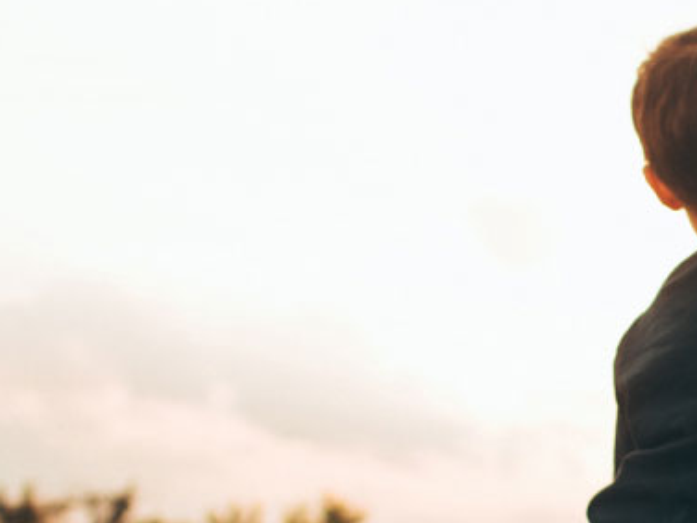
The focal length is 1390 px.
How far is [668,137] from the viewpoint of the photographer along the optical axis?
187 centimetres

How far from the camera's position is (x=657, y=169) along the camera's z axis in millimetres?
1940

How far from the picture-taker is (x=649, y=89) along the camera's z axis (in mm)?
1920

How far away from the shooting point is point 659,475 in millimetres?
1732

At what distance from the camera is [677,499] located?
1676mm
